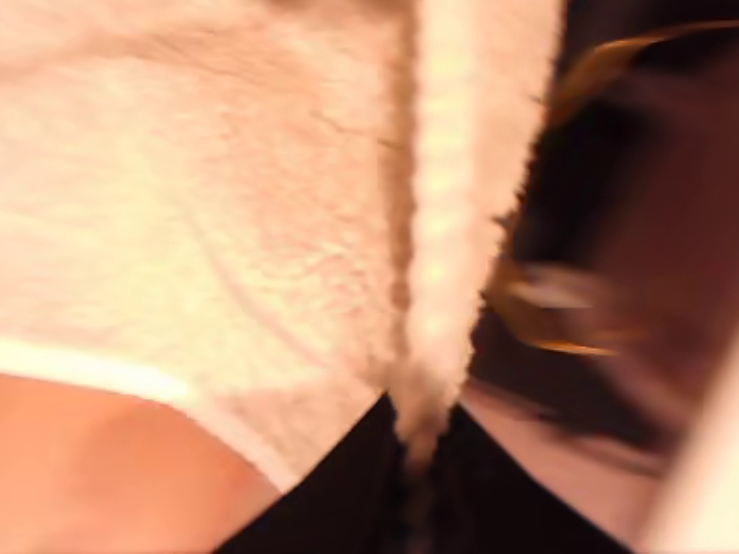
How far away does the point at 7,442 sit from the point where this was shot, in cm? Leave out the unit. 25
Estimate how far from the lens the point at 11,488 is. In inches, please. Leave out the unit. 10
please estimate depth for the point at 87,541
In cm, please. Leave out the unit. 25
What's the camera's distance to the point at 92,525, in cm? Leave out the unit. 25
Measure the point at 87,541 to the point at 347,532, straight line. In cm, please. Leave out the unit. 20
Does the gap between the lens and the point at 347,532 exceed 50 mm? Yes
